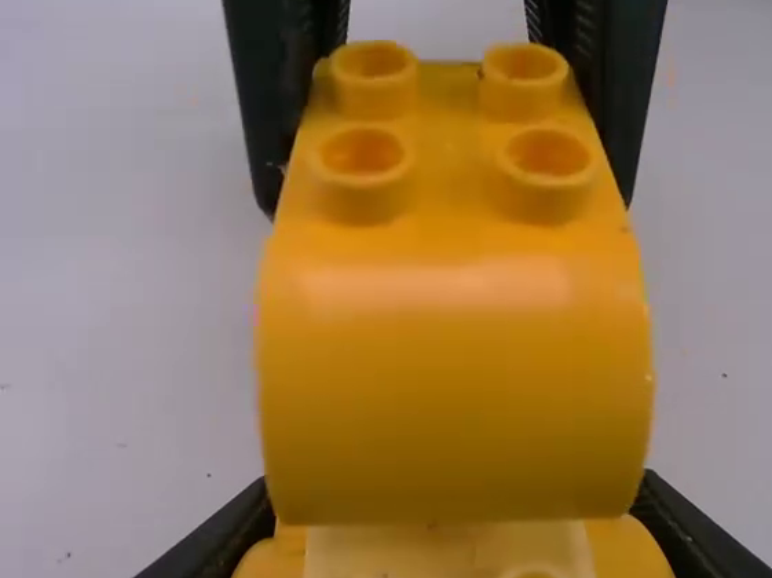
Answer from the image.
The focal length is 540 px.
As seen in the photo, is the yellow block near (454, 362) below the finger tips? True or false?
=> false
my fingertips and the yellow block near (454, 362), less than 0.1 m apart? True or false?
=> true
